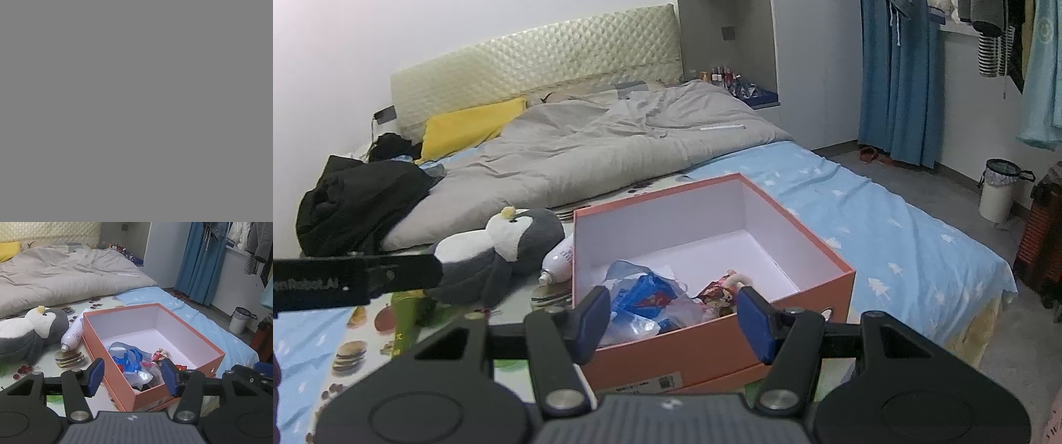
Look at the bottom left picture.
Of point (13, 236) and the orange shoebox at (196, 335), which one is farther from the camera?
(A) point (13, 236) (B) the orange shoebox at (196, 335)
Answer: A
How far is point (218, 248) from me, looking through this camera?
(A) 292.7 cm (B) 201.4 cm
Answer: B
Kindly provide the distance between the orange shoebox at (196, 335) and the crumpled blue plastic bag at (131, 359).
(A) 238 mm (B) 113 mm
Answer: A
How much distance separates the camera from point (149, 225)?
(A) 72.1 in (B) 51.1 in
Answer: A
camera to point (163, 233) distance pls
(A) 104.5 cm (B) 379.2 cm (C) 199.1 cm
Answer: C
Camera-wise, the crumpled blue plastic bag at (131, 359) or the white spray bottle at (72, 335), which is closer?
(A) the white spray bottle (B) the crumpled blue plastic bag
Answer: B
